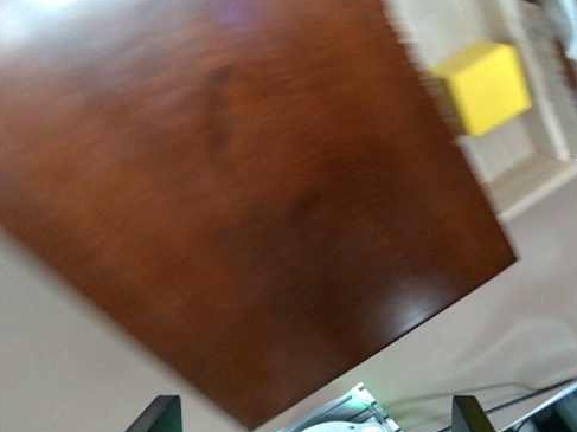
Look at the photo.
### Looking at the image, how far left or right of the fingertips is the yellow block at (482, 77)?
right 10.6 cm

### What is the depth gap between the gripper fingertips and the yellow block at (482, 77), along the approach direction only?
17.2 cm

